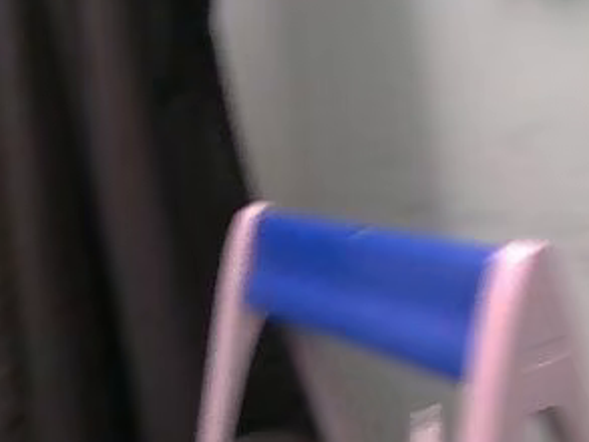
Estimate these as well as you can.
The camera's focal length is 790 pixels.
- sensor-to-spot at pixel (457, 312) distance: 38.2 centimeters
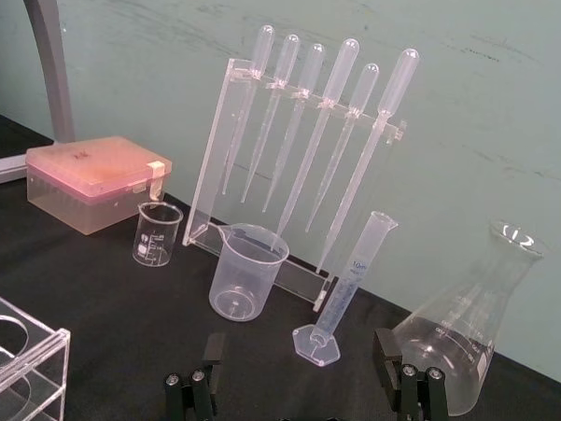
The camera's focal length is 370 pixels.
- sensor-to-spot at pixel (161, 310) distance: 29.4 centimeters
